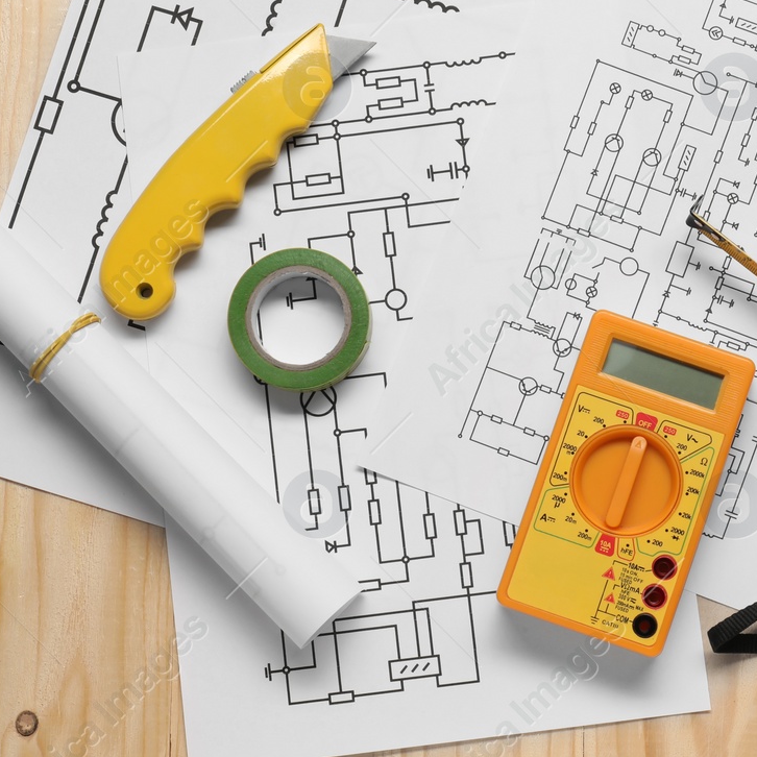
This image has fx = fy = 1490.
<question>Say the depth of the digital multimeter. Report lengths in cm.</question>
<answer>about 59.6 cm</answer>
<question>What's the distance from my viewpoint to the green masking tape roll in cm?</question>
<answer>about 61.8 cm</answer>
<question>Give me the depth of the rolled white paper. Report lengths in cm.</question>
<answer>about 59.9 cm</answer>
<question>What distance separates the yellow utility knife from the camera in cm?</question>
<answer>about 62.2 cm</answer>
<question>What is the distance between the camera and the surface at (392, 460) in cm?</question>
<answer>about 62.9 cm</answer>
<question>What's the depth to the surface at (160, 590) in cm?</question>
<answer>about 62.5 cm</answer>
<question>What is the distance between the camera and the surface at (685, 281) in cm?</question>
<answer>about 63.1 cm</answer>
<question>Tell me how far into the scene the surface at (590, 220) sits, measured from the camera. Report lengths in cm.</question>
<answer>about 63.4 cm</answer>
